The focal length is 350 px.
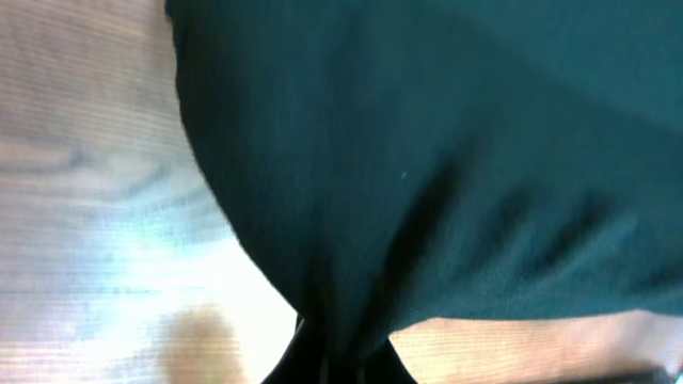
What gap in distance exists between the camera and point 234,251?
8.48 inches

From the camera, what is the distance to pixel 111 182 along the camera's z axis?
0.178 m

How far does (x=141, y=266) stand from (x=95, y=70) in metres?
0.107

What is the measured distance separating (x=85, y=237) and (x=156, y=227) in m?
0.035

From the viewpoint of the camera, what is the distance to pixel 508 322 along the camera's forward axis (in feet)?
1.108

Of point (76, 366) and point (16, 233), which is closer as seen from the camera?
point (16, 233)

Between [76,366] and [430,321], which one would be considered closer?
[76,366]

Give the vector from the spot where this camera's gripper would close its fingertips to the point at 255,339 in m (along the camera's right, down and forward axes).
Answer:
(-0.061, 0.071, 0.151)

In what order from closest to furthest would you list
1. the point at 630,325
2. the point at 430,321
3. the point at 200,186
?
the point at 200,186
the point at 430,321
the point at 630,325

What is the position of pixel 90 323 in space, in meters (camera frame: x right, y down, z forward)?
(-0.148, 0.077, 0.202)

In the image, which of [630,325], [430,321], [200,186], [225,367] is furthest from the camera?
[630,325]

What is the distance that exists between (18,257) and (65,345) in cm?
6.2

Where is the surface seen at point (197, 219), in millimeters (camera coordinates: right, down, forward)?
(-84, 15, 201)

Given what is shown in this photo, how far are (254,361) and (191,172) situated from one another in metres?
0.149

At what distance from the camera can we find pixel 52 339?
198 mm

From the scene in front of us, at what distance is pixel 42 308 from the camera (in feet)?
0.623

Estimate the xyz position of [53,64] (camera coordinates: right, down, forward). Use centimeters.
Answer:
(-12.9, -5.7, 15.3)

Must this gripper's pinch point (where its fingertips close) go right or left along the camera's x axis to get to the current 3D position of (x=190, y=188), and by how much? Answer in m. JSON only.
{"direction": "left", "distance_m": 0.084}

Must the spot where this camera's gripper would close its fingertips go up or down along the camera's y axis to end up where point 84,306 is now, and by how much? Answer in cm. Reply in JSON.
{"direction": "down", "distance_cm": 3.2}

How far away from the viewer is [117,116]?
0.553 feet

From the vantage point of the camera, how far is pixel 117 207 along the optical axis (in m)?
0.184

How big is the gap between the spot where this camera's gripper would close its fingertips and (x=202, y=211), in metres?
0.134

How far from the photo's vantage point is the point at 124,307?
0.673 feet

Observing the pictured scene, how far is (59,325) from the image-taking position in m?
0.196

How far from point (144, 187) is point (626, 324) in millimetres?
538

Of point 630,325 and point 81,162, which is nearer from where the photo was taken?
point 81,162

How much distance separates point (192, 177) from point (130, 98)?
4.9cm
